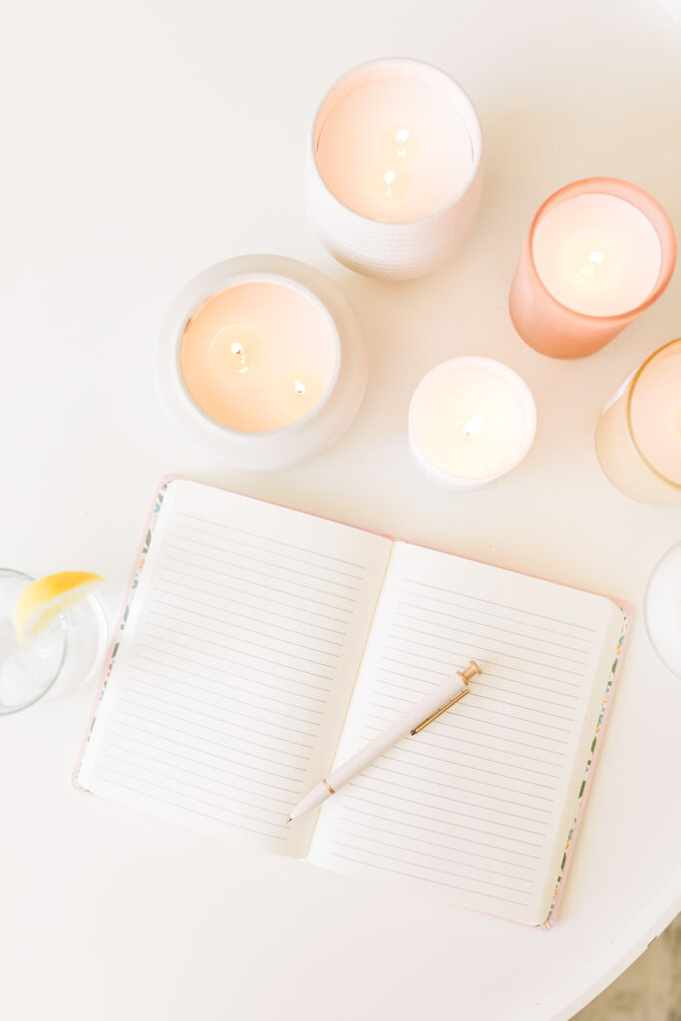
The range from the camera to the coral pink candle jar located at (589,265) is 580mm.
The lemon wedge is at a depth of 553mm.
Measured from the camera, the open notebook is 599mm away.
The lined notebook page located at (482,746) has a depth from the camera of 594mm.
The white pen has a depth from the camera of 586mm.
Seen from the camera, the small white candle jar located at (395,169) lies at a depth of 584mm.
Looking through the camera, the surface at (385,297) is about 622mm away.
